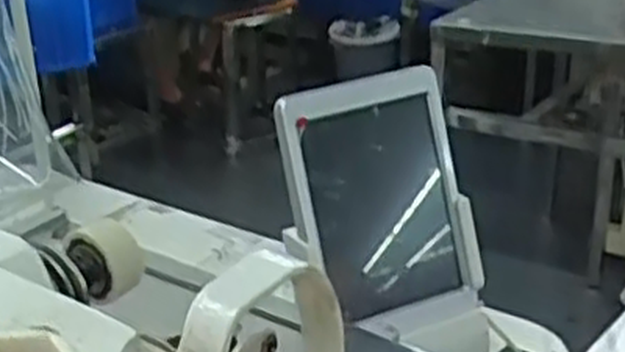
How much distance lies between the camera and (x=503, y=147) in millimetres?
2220

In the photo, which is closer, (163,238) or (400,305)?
(400,305)

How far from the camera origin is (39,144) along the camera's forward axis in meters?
1.06

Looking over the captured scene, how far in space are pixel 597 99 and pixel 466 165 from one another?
0.36m

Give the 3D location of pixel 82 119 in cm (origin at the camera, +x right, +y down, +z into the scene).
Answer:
(-49.7, -12.2, 196.1)

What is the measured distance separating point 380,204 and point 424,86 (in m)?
0.10

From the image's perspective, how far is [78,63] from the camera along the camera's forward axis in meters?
1.74

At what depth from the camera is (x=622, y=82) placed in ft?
7.51

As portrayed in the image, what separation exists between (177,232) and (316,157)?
14.50 inches

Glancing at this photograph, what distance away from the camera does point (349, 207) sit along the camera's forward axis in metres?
0.76

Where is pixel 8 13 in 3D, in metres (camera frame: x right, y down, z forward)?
(-0.330, -0.178, 0.977)

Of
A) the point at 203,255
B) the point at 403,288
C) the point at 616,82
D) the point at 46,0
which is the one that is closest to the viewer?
the point at 403,288

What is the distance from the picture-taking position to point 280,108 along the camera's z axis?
73.5 cm

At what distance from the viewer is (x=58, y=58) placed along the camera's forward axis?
68.30 inches

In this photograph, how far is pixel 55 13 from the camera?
65.46 inches

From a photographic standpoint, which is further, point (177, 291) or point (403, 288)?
point (403, 288)

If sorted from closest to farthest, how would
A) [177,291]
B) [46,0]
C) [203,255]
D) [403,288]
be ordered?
[177,291] → [403,288] → [203,255] → [46,0]

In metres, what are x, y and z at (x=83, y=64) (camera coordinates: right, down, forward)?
(-0.438, -0.214, 1.741)

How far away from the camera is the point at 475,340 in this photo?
0.80 metres

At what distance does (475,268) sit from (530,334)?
3.30 inches

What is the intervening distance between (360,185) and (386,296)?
3.79 inches

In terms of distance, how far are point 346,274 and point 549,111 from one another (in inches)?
58.46

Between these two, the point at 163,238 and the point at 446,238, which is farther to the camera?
the point at 163,238
